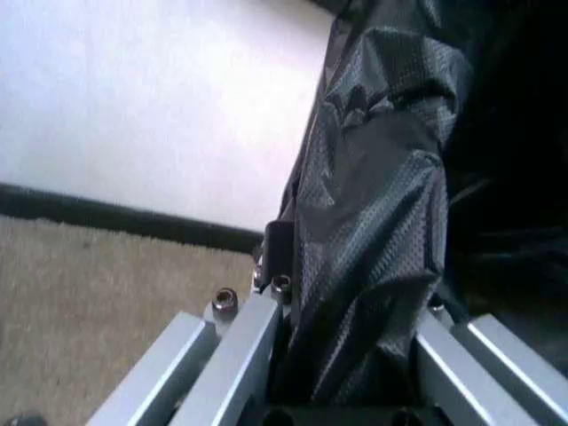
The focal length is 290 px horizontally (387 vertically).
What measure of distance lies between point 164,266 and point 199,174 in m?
0.15

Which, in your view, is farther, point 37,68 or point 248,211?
point 248,211

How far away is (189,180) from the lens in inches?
20.12

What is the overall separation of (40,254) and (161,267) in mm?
186

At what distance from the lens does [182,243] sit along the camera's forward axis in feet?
1.93

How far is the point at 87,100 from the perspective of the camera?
398mm

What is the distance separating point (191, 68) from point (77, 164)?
22.6 cm

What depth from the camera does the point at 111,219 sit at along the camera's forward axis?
51.8 centimetres

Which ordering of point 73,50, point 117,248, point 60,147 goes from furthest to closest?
point 117,248
point 60,147
point 73,50

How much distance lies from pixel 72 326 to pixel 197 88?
32.9cm

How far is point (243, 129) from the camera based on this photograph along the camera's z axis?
47.0cm

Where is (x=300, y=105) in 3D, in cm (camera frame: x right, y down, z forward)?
(2.9, -13.4, 46.4)

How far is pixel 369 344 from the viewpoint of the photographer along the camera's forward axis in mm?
78

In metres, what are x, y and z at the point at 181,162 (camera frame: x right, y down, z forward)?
(-0.172, -0.068, 0.487)

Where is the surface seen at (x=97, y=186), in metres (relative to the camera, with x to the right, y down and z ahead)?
(-0.314, -0.037, 0.482)

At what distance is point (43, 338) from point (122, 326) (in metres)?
0.10

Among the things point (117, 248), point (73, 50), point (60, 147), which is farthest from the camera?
point (117, 248)

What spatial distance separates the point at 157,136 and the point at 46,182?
0.19m

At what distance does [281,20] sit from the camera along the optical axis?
1.261 ft

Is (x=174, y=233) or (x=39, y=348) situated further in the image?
(x=174, y=233)

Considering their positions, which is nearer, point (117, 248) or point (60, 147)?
point (60, 147)

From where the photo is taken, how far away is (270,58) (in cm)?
41.1

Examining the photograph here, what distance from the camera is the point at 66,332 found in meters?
0.42
